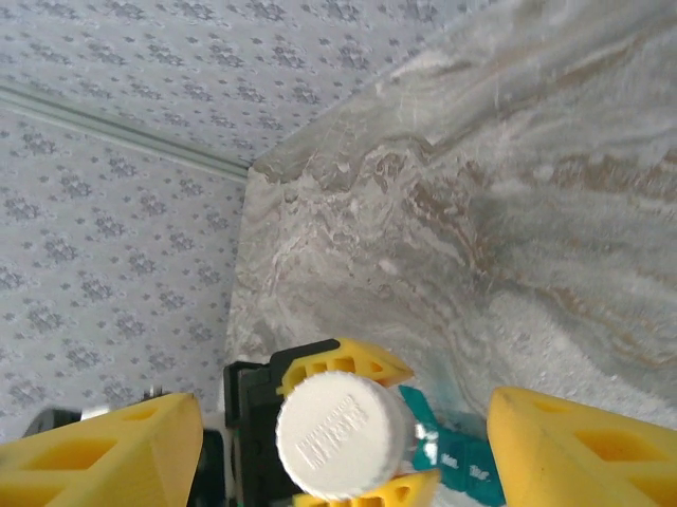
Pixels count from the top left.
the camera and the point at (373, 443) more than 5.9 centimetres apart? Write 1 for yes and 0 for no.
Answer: 1
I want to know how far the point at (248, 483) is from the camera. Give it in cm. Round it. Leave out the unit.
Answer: 20
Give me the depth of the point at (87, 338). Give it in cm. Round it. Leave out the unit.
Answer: 70
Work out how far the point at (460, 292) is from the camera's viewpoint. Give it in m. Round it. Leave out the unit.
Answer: 0.38
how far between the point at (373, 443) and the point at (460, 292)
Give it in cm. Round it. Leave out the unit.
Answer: 26
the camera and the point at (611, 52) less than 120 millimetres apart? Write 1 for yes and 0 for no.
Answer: 0
